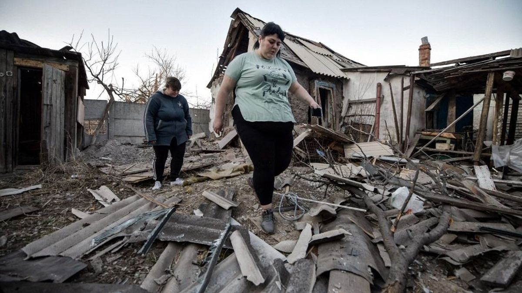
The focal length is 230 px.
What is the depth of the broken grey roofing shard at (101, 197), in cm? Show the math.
Endpoints: (87, 189), (120, 200)
Actual span ≈ 41.4 cm
Span in the image = √((120 - 87)² + (200 - 189)²) = 35 px
Depth = focal length × actual span / span in the image = 230 × 41.4 / 35 = 272.1 cm
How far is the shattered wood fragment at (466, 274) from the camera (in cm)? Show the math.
Endpoints: (456, 269), (470, 281)
Actual span ≈ 10.9 cm
Span in the image = √((470 - 456)² + (281 - 269)²) = 18 px
Depth = focal length × actual span / span in the image = 230 × 10.9 / 18 = 139.3 cm
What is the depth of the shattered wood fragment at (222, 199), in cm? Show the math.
Endpoints: (203, 191), (235, 207)
Actual span ≈ 36.9 cm
Span in the image = √((235 - 203)² + (207 - 191)²) = 36 px
Depth = focal length × actual span / span in the image = 230 × 36.9 / 36 = 235.8 cm
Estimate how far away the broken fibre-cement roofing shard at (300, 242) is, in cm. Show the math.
Endpoints: (311, 225), (289, 263)
Actual span ≈ 29.6 cm
Span in the image = √((311 - 289)² + (263 - 225)²) = 44 px
Depth = focal length × actual span / span in the image = 230 × 29.6 / 44 = 154.7 cm
